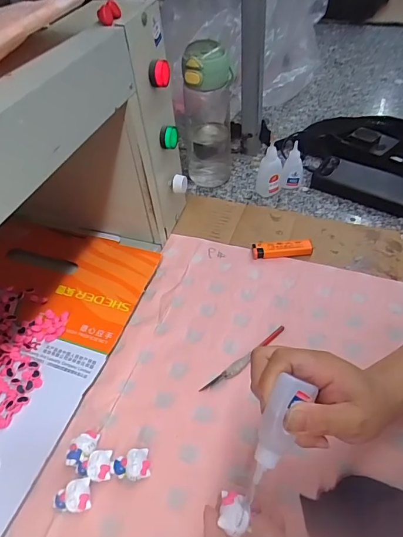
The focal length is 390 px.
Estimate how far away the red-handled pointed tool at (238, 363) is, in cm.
43.7
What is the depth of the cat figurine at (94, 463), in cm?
36.4
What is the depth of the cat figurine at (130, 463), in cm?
36.4
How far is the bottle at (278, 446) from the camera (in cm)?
26.6
